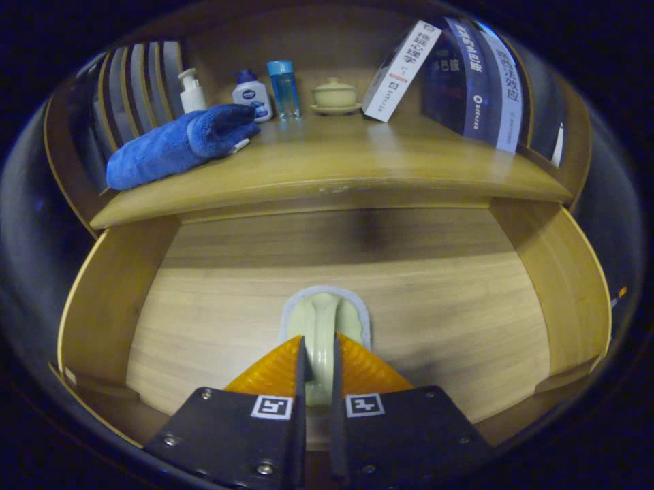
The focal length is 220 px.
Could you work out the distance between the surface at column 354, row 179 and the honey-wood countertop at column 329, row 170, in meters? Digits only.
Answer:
0.022
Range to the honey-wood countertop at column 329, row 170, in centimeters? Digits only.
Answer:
14.4
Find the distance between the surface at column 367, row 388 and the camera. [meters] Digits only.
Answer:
0.076
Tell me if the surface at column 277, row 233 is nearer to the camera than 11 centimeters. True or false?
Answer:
False.
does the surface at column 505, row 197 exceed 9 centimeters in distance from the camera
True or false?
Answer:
True.
